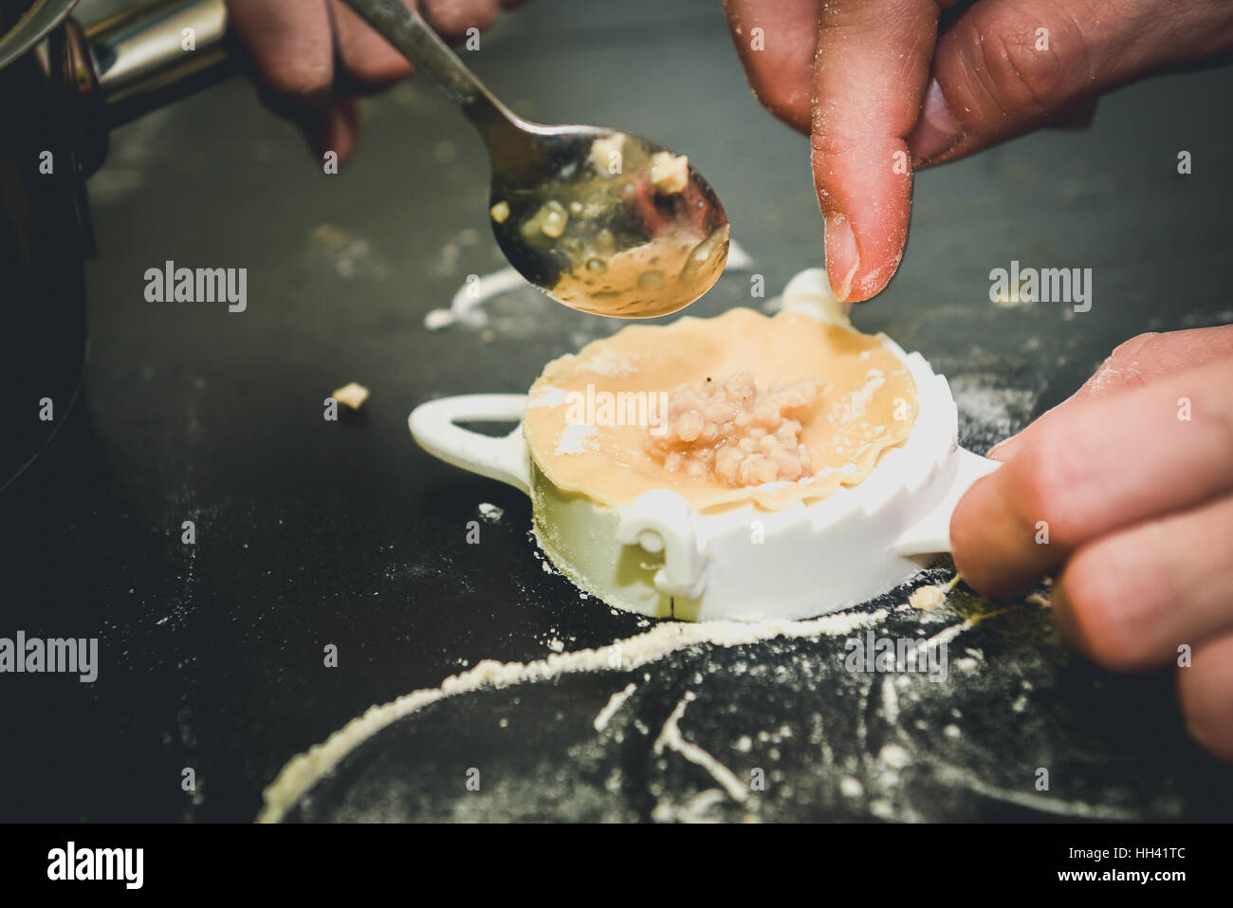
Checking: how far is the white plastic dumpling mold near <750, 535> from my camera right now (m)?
I'd estimate 0.295 metres.
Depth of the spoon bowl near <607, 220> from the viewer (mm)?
That's 311 millimetres.
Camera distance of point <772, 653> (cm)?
Roughly 30.2 centimetres from the viewpoint.
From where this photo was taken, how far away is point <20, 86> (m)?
Estimated at 0.311 metres.
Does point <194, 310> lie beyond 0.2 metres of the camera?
yes
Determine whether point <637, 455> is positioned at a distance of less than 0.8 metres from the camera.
yes
